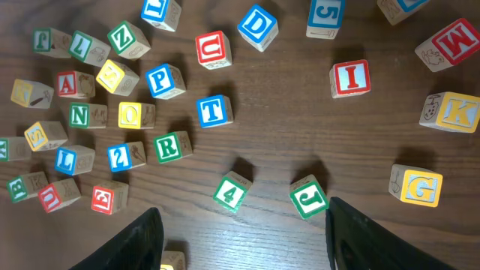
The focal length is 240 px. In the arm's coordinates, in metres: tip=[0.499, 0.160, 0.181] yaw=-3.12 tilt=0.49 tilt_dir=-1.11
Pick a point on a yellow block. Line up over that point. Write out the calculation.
Yellow block: pixel (422, 182)
Spot straight below the gripper: (274, 167)
Gap right in the image: about 0.134 m
Gap up in the image: about -0.006 m
Image right, in the arm's axes = (cos(yaw), sin(yaw)) = (cos(-3.12), sin(-3.12)) = (-1.000, -0.022)
Image up, in the arm's axes = (-sin(yaw), cos(yaw)) = (0.022, -1.000)
Move = gap right * image right + gap up * image up = 0.134 * (-1.000, -0.022) + (-0.006) * (0.022, -1.000) = (-0.134, 0.003) m
Target = tip + move = (0.499, 0.160) + (-0.134, 0.003) = (0.365, 0.163) m
Distance to move = sqrt((-0.134)^2 + 0.003^2) = 0.134 m
Lined up already (within 0.02 m)? 0.134 >= 0.02, so no
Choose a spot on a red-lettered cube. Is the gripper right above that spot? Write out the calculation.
Red-lettered cube: pixel (349, 73)
Spot straight below the gripper: (274, 167)
Gap right in the image: about 0.071 m
Gap up in the image: about 0.093 m
Image right, in the arm's axes = (cos(yaw), sin(yaw)) = (cos(-3.12), sin(-3.12)) = (-1.000, -0.022)
Image up, in the arm's axes = (-sin(yaw), cos(yaw)) = (0.022, -1.000)
Move = gap right * image right + gap up * image up = 0.071 * (-1.000, -0.022) + 0.093 * (0.022, -1.000) = (-0.069, -0.095) m
Target = tip + move = (0.499, 0.160) + (-0.069, -0.095) = (0.430, 0.065) m
Distance to move = sqrt((-0.069)^2 + (-0.095)^2) = 0.117 m
Lined up (within 0.02 m)? 0.117 >= 0.02, so no
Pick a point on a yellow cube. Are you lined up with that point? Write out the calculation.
Yellow cube: pixel (136, 112)
Spot straight below the gripper: (274, 167)
Gap right in the image: about -0.155 m
Gap up in the image: about 0.060 m
Image right, in the arm's axes = (cos(yaw), sin(yaw)) = (cos(-3.12), sin(-3.12)) = (-1.000, -0.022)
Image up, in the arm's axes = (-sin(yaw), cos(yaw)) = (0.022, -1.000)
Move = gap right * image right + gap up * image up = -0.155 * (-1.000, -0.022) + 0.060 * (0.022, -1.000) = (0.156, -0.057) m
Target = tip + move = (0.499, 0.160) + (0.156, -0.057) = (0.655, 0.103) m
Distance to move = sqrt(0.156^2 + (-0.057)^2) = 0.166 m
Lined up (within 0.02 m)? 0.166 >= 0.02, so no
